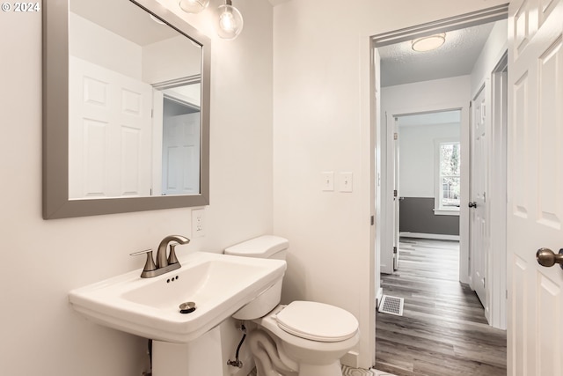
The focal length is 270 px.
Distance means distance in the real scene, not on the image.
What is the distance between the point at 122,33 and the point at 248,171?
37.0 inches

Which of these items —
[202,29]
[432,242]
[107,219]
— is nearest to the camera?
[107,219]

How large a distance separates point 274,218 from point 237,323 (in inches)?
28.8

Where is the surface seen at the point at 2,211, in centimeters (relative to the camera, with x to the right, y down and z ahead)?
(-72, 6, 71)

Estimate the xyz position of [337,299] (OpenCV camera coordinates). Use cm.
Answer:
(36, 73, 179)

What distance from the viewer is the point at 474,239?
9.45ft

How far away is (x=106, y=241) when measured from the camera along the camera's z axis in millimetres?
958

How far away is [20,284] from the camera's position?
2.44 feet

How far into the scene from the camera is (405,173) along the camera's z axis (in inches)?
239

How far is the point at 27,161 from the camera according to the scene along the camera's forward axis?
0.76 meters

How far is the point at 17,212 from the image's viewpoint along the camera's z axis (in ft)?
2.42

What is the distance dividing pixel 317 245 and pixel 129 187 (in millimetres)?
1221

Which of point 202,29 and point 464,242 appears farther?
point 464,242

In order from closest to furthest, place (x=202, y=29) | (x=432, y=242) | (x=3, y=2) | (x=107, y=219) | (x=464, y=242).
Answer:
(x=3, y=2), (x=107, y=219), (x=202, y=29), (x=464, y=242), (x=432, y=242)

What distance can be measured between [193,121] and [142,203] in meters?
0.48

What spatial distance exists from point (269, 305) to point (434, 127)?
225 inches

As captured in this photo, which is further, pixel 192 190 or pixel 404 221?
pixel 404 221

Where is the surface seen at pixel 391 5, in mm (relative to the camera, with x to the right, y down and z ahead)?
(650, -1081, 1629)

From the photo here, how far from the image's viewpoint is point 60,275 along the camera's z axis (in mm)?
830

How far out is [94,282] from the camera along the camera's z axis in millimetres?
917

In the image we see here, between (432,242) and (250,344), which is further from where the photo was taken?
(432,242)

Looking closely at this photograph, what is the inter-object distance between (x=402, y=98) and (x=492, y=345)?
274 cm

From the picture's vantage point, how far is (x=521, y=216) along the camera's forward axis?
1.14 metres
